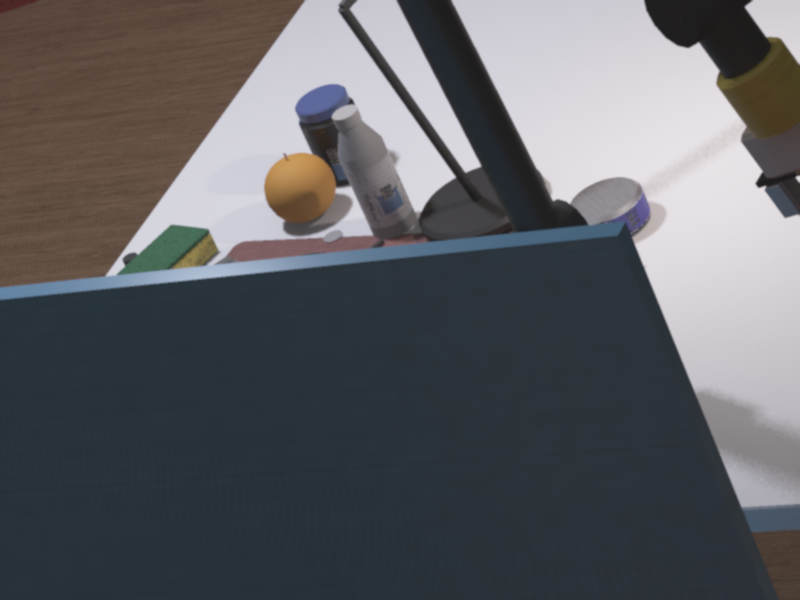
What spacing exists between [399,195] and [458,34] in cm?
60.5

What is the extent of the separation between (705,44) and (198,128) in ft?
11.576

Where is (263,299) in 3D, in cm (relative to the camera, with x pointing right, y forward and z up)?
(-11.9, 301.9, 0.0)

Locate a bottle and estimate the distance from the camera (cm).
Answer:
(372,175), 381.4 cm

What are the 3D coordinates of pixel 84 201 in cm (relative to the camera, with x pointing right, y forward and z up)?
(-56.2, 618.9, 17.5)

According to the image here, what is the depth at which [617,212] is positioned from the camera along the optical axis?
3.645m

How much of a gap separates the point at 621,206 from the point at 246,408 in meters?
0.683

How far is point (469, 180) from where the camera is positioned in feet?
12.463

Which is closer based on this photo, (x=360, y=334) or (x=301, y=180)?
(x=360, y=334)

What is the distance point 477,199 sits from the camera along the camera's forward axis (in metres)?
3.811

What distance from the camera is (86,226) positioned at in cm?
610.3

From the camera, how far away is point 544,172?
3849mm

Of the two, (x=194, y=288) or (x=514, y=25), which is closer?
(x=194, y=288)

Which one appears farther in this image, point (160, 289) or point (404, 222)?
point (404, 222)

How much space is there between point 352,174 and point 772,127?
1.074m

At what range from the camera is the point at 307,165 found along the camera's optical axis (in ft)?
12.868

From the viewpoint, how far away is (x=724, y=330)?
3.441 m

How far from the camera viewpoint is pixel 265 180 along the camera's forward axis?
155.30 inches
